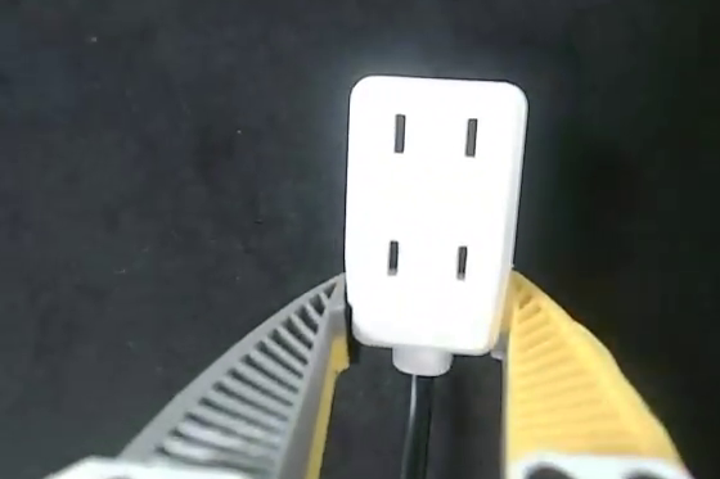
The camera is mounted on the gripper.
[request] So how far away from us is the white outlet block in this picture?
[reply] Roughly 103 millimeters.
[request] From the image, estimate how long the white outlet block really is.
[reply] Roughly 49 millimeters.
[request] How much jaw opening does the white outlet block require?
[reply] Roughly 30 millimeters.
